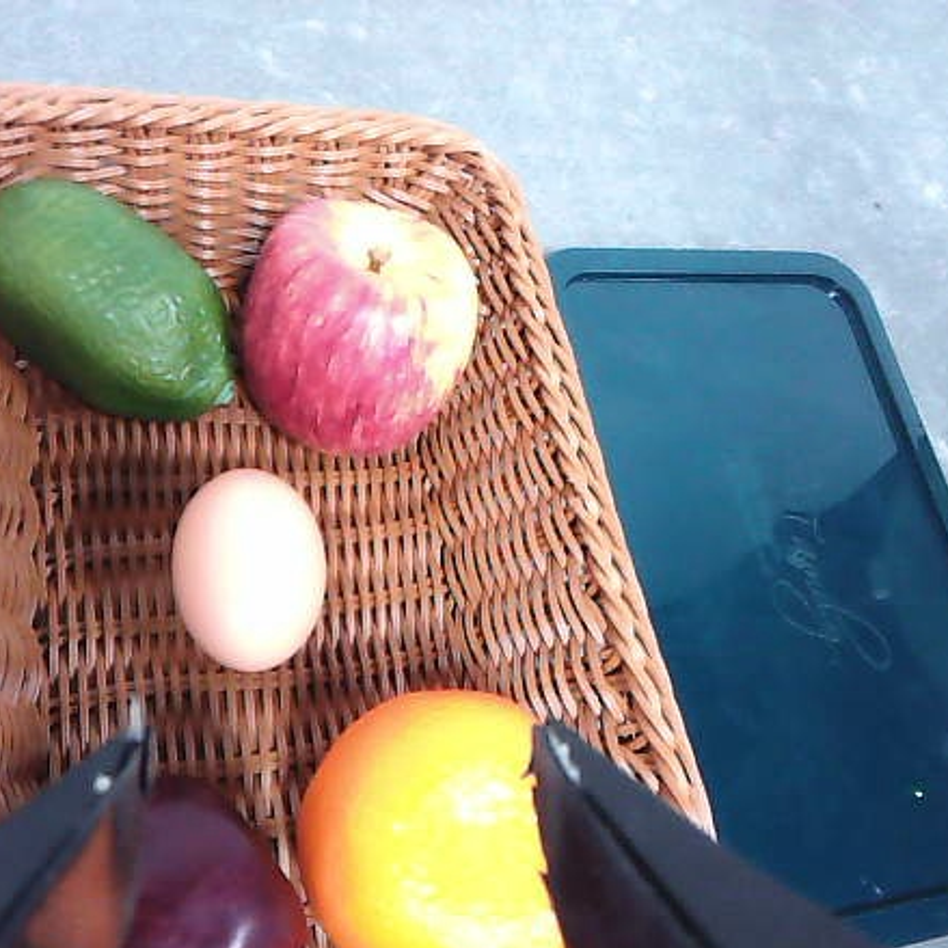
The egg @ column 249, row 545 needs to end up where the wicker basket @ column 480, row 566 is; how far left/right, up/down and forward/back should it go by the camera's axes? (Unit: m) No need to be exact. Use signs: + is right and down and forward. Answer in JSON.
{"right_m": 0.07, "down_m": 0.01, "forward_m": 0.05}
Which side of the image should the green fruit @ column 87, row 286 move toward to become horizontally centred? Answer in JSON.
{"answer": "right"}
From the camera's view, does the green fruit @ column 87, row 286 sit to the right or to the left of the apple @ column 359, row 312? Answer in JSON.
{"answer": "left"}
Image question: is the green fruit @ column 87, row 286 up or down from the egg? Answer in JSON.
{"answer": "up"}
